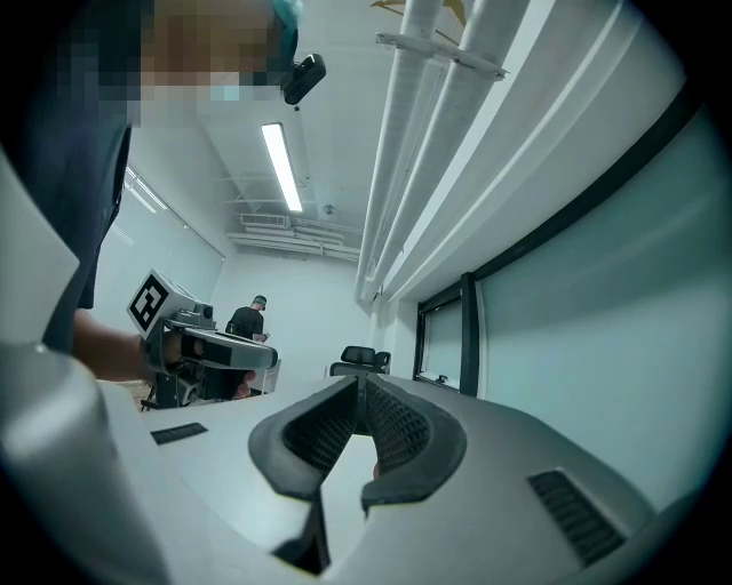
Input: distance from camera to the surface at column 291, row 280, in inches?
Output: The surface at column 291, row 280 has a depth from the camera of 128.0 inches.
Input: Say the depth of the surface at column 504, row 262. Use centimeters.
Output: Along the camera's viewing axis, the surface at column 504, row 262 is 88.8 centimeters out.
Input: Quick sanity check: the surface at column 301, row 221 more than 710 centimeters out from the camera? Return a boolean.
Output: False
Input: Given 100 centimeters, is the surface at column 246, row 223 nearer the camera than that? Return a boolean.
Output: False
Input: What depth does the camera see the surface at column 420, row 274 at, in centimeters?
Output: From the viewpoint of this photo, the surface at column 420, row 274 is 155.4 centimeters away.
